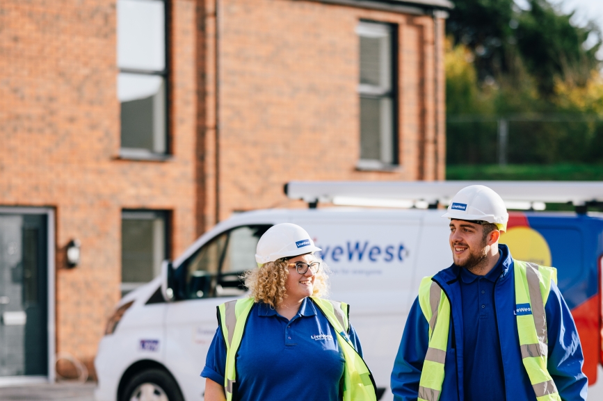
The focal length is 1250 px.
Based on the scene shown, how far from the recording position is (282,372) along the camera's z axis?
16.1 feet

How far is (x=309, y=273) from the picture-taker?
5.02 meters

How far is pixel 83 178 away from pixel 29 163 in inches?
33.7

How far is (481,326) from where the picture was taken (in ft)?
16.1

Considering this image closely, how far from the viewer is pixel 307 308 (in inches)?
198

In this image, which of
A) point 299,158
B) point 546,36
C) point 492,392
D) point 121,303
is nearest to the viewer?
point 492,392

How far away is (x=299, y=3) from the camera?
20083 mm

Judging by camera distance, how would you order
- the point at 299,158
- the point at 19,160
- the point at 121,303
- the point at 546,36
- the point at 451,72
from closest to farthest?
the point at 121,303 < the point at 19,160 < the point at 299,158 < the point at 451,72 < the point at 546,36

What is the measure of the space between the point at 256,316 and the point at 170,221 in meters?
13.7

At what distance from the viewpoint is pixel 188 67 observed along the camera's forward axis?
18.7 metres

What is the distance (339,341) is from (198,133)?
14010mm

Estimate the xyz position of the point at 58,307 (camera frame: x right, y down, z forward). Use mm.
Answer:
(-3311, 1461, 17044)

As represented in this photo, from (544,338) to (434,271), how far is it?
5038mm

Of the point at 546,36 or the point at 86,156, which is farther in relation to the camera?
the point at 546,36

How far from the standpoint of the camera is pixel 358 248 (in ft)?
34.0

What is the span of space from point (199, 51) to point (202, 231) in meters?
2.71

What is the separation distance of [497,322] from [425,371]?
340 millimetres

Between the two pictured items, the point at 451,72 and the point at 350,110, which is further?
the point at 451,72

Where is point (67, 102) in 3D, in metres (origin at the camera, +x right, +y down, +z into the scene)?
(-3.22, -1.35, 17.24)

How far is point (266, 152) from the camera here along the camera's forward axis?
19.6m

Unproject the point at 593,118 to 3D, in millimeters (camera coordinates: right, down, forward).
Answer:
(8179, -2297, 35283)

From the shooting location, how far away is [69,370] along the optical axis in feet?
56.3
